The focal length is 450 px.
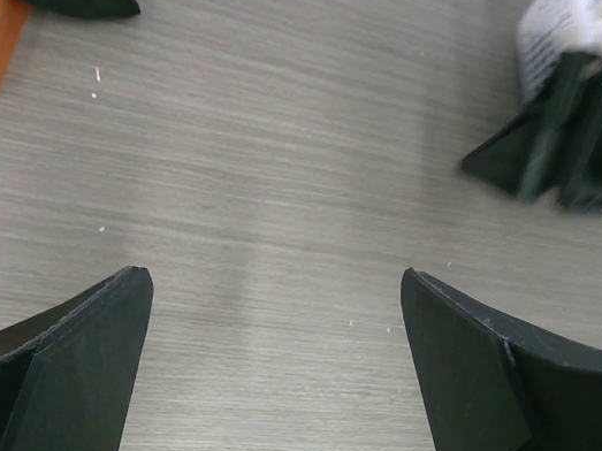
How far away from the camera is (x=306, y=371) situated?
0.346 m

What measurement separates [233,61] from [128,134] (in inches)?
4.20

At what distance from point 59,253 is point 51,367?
252mm

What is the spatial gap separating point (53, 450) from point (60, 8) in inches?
12.50

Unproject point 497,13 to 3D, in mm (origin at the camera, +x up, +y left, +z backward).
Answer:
(226, -209, -484)

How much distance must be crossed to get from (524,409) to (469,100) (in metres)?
0.421

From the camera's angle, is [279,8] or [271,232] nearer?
[271,232]

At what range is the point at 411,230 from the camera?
1.310 feet

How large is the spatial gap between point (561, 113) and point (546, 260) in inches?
8.38

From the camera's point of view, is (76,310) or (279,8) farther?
(279,8)

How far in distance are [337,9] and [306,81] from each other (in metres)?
0.083

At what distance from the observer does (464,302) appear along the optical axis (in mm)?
113

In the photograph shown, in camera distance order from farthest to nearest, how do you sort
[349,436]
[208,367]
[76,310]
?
[349,436] > [208,367] > [76,310]

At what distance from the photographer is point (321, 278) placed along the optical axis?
36.4 centimetres

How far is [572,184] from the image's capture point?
0.922 feet

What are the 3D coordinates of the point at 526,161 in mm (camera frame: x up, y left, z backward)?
(42, -147, -297)

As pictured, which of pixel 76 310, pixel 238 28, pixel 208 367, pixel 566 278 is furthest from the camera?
pixel 566 278

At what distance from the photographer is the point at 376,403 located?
0.360 m

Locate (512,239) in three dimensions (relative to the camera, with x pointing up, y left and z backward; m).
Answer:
(-0.014, -0.201, -0.434)

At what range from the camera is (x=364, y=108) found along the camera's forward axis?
1.334 ft

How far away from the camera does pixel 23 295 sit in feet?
0.961

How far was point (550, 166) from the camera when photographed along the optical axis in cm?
29.1

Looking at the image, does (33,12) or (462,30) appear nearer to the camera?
(33,12)
